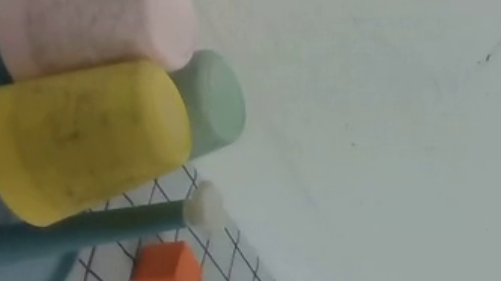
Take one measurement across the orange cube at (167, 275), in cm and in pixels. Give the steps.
Physical span ≈ 5.4 cm
Endpoints: (133, 275), (200, 275)
Span in the image = 200 − 133 = 67 px
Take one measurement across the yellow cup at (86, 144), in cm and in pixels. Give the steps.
Physical span ≈ 7.4 cm
Endpoints: (68, 72), (101, 202)
Span in the image = √((101 − 68)² + (202 − 72)²) = 134 px
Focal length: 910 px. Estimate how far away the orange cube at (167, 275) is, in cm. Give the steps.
Depth = focal length × physical span ÷ span in the image = 910 × 5.4 ÷ 67 = 73.3 cm
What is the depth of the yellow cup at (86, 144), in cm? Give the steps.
Depth = focal length × physical span ÷ span in the image = 910 × 7.4 ÷ 134 = 50.3 cm
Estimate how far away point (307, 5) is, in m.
0.735
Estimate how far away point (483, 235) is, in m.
0.908
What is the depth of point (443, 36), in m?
0.744
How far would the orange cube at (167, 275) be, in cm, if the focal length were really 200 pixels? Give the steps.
Depth = focal length × physical span ÷ span in the image = 200 × 5.4 ÷ 67 = 16.1 cm
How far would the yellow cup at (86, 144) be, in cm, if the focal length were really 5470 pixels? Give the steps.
Depth = focal length × physical span ÷ span in the image = 5470 × 7.4 ÷ 134 = 302.1 cm
